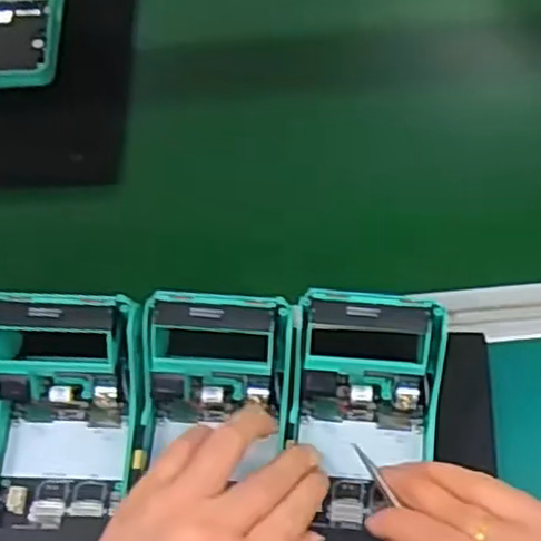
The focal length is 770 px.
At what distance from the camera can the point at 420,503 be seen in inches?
13.54

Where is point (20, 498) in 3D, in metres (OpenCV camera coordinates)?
(-0.133, 0.121, 0.400)

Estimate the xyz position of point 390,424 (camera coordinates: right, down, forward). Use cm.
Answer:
(6.6, 8.6, 41.8)

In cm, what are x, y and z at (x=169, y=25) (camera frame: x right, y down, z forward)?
(-7.9, -18.9, 64.8)

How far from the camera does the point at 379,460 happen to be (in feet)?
1.319

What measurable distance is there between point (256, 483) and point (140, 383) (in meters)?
0.091

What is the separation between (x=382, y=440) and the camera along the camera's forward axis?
41.1 cm

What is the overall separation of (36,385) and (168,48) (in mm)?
326

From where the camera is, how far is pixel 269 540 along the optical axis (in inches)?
13.13

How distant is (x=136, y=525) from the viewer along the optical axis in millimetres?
334

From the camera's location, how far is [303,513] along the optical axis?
353 millimetres

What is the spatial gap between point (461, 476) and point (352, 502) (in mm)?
73

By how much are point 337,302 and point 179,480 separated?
0.121 meters

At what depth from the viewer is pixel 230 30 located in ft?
2.147

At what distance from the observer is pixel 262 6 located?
66.4 cm

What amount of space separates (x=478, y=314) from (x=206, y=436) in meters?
0.202

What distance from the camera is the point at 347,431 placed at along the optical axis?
16.40 inches

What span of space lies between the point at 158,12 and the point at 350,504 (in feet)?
1.425
